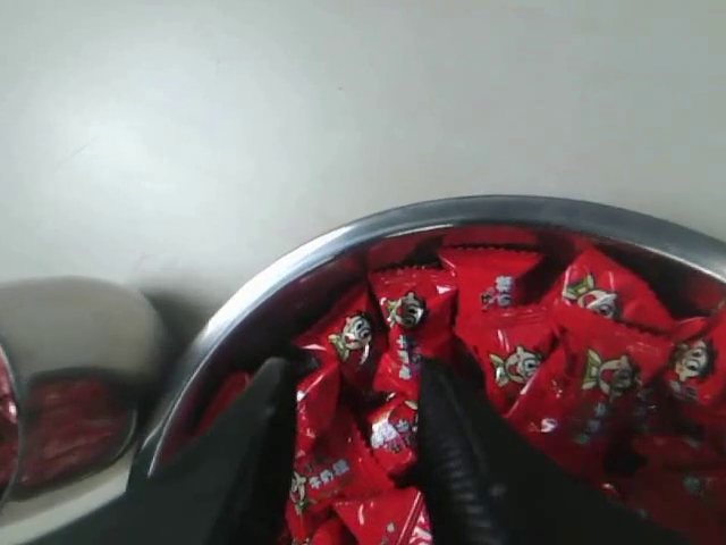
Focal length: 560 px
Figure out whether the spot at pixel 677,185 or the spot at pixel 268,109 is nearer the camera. the spot at pixel 677,185
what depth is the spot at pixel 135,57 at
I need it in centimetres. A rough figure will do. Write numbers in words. twenty-two centimetres
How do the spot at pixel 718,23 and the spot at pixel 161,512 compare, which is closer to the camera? the spot at pixel 161,512
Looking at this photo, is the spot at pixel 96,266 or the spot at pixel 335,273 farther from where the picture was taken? the spot at pixel 96,266
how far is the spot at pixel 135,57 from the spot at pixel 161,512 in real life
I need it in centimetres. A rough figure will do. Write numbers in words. twenty centimetres
